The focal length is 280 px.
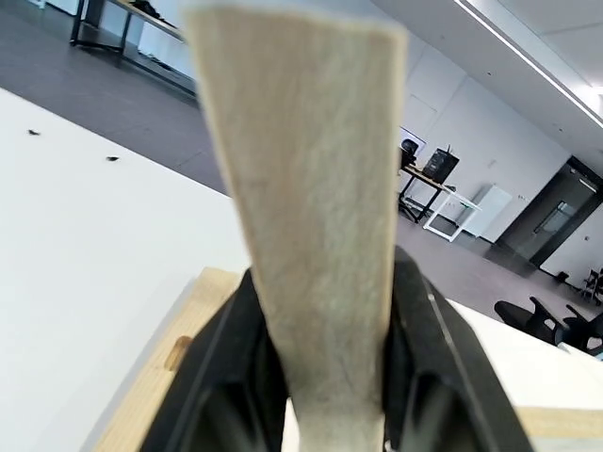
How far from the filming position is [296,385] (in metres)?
0.065

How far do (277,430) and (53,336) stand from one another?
0.722 ft

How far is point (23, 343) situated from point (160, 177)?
0.300m

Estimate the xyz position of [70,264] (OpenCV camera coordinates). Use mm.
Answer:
(-208, 20, 249)

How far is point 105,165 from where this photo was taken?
0.391m

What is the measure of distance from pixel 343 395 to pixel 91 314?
0.783ft

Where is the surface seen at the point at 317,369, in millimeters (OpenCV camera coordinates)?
(2, 28, 62)

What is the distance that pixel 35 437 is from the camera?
0.504ft

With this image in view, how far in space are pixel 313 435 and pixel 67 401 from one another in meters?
0.187

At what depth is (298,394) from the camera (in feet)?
0.217

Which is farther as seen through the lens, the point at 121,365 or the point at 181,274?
the point at 181,274

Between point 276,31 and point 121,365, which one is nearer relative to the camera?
point 276,31

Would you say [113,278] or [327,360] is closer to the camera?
[327,360]

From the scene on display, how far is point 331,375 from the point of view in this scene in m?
0.063

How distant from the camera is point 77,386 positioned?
7.18 inches

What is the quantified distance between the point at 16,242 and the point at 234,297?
29.2 cm

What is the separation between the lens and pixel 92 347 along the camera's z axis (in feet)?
0.674

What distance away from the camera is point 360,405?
0.067m

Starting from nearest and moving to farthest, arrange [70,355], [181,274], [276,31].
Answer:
[276,31], [70,355], [181,274]

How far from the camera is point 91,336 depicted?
210 mm

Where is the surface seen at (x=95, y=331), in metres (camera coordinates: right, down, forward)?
(-0.160, 0.068, 0.214)

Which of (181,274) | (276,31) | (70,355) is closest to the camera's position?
(276,31)

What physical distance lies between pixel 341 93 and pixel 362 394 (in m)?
0.062
